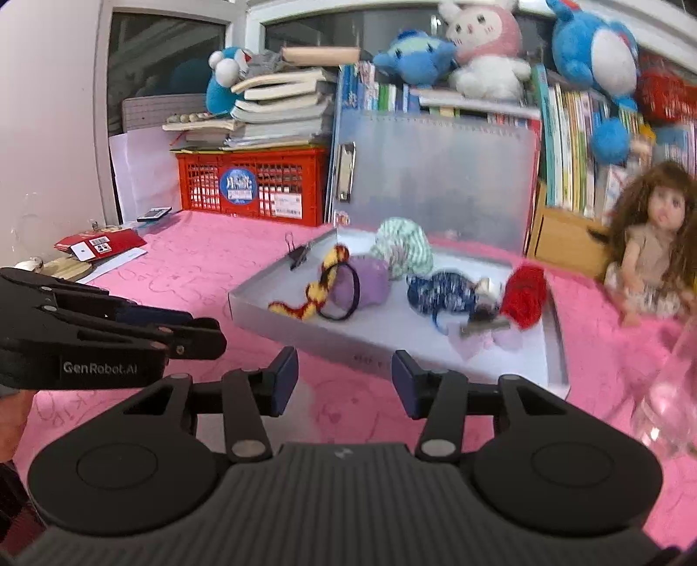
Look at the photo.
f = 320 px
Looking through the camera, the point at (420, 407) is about 9 centimetres away.
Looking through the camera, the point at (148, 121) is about 57 centimetres away.
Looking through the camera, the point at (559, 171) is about 45 centimetres away.
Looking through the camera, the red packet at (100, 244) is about 43 centimetres away.
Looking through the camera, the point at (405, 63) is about 48 centimetres away.
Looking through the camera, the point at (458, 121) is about 44 centimetres away.
